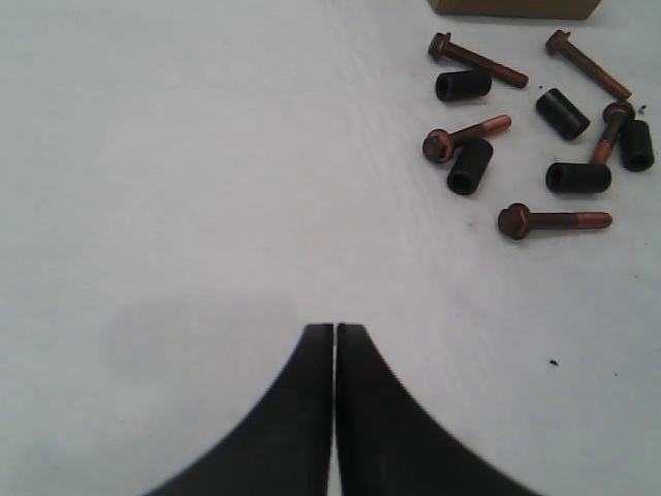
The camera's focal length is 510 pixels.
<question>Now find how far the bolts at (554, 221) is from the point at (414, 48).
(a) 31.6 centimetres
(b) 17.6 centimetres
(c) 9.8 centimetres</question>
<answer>b</answer>
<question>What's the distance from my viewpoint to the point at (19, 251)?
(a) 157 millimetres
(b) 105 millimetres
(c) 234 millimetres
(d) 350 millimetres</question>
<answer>c</answer>
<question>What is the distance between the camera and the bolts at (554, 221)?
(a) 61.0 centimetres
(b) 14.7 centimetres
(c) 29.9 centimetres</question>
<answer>c</answer>
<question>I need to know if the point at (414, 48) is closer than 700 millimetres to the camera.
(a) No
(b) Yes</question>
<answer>b</answer>
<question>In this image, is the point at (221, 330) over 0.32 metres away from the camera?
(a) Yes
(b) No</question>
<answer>b</answer>
